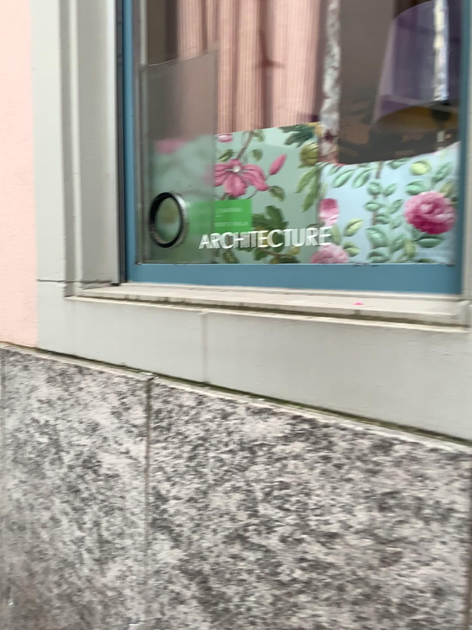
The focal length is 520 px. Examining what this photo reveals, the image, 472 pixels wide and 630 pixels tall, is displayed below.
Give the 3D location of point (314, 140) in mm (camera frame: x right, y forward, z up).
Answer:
(181, 1191, 381)

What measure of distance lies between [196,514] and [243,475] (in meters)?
0.15

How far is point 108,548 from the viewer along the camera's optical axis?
1.14 metres

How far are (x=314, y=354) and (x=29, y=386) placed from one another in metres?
0.84

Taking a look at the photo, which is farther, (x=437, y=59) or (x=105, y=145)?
(x=105, y=145)

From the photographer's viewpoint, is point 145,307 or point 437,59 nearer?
point 437,59

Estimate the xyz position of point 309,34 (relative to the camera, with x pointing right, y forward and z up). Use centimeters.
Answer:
(19, 131, 68)

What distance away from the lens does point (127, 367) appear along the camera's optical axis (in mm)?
1098

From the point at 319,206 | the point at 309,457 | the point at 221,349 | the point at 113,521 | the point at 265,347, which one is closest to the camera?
the point at 309,457

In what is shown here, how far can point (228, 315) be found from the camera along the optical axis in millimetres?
911

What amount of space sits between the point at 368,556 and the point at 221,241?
2.43 feet

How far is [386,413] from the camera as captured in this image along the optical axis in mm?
726

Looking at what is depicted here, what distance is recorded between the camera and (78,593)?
1213mm

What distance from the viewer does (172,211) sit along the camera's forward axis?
4.39ft

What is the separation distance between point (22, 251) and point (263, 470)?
879mm

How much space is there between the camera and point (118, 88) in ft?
4.30

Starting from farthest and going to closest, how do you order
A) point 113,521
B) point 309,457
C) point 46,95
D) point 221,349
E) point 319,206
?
1. point 46,95
2. point 113,521
3. point 319,206
4. point 221,349
5. point 309,457

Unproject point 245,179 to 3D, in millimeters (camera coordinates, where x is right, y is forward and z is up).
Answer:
(27, 1283, 314)

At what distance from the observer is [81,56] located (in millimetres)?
1248

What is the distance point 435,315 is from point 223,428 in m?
0.40

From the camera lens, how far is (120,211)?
1333mm

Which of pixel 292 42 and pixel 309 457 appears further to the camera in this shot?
pixel 292 42

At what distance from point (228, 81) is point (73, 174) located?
0.54 metres
